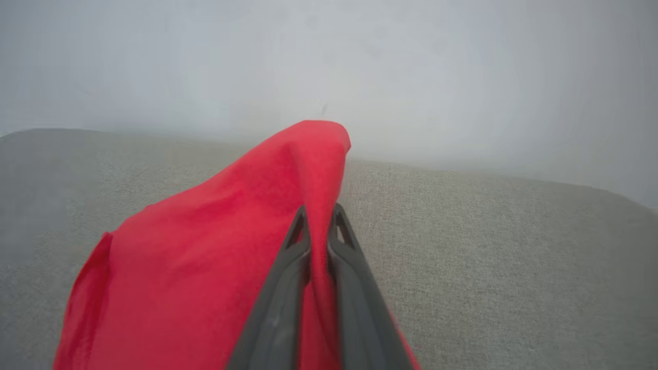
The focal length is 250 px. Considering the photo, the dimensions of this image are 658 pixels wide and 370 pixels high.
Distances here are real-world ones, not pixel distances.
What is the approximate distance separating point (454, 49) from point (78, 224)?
1.457ft

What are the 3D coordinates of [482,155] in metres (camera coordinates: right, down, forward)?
(0.256, -0.045, 0.418)

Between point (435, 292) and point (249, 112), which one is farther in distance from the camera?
point (249, 112)

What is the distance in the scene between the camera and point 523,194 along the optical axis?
0.272 m

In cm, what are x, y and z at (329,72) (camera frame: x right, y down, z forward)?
(0.1, -16.3, 37.5)

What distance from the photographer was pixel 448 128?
39.9 centimetres

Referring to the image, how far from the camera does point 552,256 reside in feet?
0.695

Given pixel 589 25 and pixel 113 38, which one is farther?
pixel 113 38

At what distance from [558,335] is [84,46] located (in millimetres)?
709

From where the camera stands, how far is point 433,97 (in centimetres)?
37.1

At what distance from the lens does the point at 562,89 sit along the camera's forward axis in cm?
33.0

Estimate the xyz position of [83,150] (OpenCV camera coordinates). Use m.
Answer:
(-0.280, -0.037, 0.279)

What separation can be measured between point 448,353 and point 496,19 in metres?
0.357

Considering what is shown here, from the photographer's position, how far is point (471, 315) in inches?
6.78

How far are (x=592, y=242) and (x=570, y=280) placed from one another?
0.065 meters

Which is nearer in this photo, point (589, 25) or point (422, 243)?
point (422, 243)

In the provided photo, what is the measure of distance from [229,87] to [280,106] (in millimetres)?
90

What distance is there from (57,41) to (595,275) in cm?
79.4

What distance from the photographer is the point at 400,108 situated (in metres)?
0.391

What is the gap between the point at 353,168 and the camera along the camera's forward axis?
0.931 ft

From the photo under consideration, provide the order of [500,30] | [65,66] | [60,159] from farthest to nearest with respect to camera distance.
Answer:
[65,66]
[500,30]
[60,159]

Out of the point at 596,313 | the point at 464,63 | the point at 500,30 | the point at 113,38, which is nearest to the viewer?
the point at 596,313

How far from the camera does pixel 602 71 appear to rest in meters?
0.305
